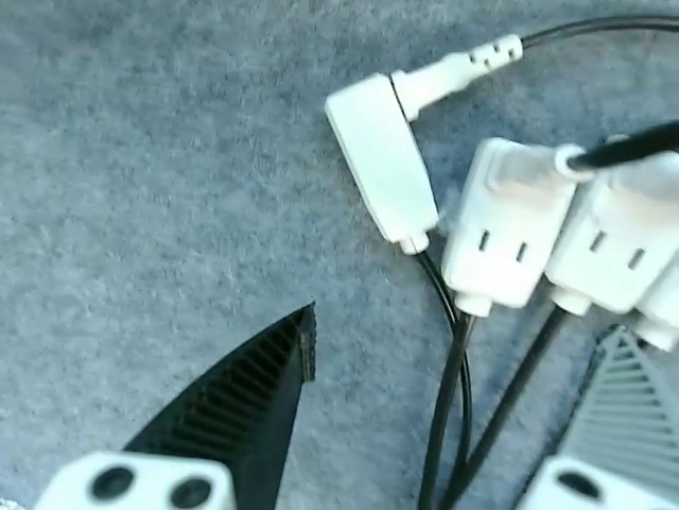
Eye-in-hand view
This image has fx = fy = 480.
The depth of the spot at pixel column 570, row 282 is 15.9 centimeters.
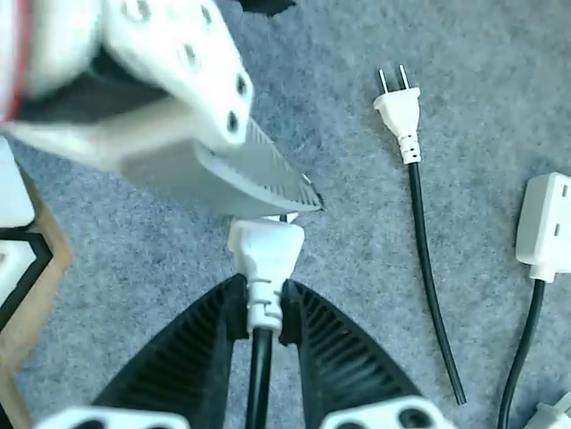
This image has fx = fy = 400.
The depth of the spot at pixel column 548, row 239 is 21.6 centimeters.
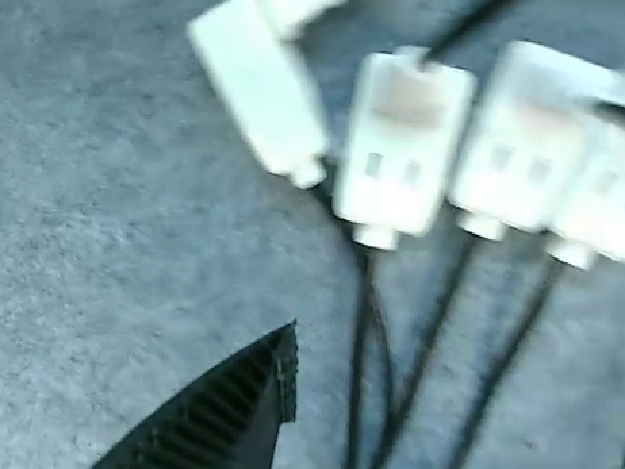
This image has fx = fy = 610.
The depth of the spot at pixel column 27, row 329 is 24.7 centimeters.
